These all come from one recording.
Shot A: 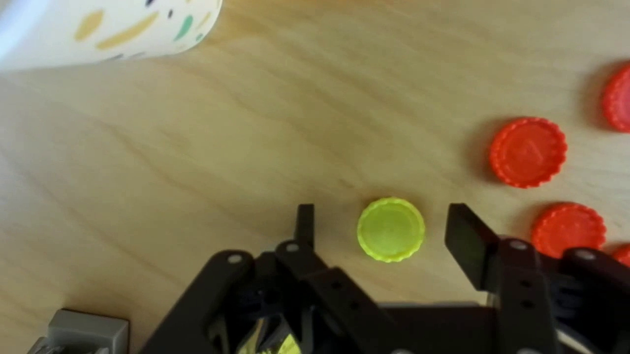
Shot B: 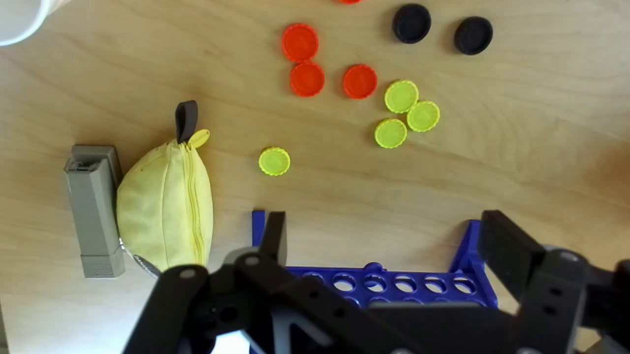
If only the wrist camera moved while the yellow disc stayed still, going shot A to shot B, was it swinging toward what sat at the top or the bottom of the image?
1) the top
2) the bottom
2
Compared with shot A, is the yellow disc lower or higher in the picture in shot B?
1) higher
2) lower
1
